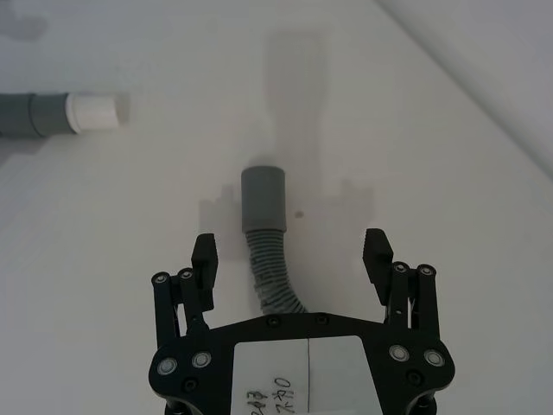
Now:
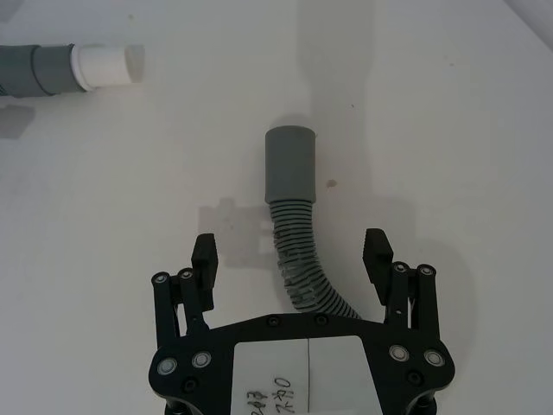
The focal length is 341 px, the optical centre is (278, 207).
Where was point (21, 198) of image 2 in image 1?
[8, 231]
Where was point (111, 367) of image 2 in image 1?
[94, 393]
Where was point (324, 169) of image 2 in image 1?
[293, 204]
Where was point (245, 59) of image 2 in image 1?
[223, 110]
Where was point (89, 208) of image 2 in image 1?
[76, 240]
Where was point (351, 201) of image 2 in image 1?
[316, 232]
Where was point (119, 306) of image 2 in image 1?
[104, 332]
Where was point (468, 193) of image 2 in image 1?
[413, 224]
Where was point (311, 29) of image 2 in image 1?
[280, 87]
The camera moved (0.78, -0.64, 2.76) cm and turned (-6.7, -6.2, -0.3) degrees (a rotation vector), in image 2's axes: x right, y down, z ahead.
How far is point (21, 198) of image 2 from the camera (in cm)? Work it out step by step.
Match in image 1: (8, 231)
Lens distortion: small
Corrected for the turn = (8, 231) rotated by (6.7, 6.2, 0.3) degrees = (64, 190)
Parallax in x = 64 − 21 = 43 px
Pixels from centre = 64 − 278 = -214 px
Depth = (focal length × move right − pixels from centre × move ahead) ÷ parallax = (341 × 0.78 − (-214) × 2.76) ÷ 43 = (265.98 − (-590.64)) ÷ 43 = 856.62 ÷ 43 = 19.9 cm
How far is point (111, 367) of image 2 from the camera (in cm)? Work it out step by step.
Match in image 1: (94, 393)
Lens distortion: small
Corrected for the turn = (94, 393) rotated by (6.7, 6.2, 0.3) degrees = (146, 336)
Parallax in x = 146 − 111 = 35 px
Pixels from centre = 146 − 278 = -132 px
Depth = (focal length × move right − pixels from centre × move ahead) ÷ parallax = (341 × 0.78 − (-132) × 2.76) ÷ 35 = (265.98 − (-364.32)) ÷ 35 = 630.3 ÷ 35 = 18.0 cm
